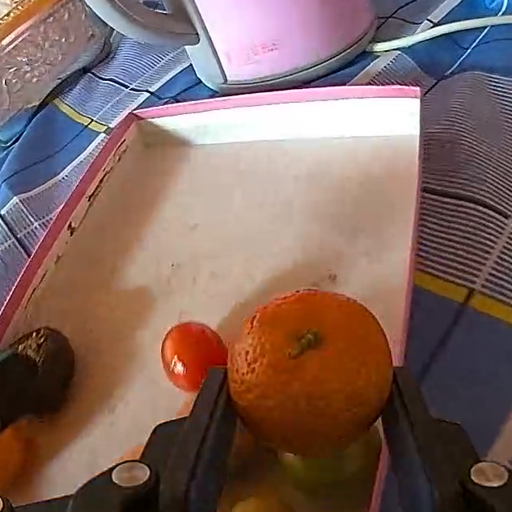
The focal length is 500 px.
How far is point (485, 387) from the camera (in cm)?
17.2
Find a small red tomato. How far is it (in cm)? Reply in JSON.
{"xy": [193, 353], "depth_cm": 18.0}
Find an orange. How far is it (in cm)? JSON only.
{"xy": [310, 370], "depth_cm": 9.9}
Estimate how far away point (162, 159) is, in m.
0.30
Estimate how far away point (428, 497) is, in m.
0.07
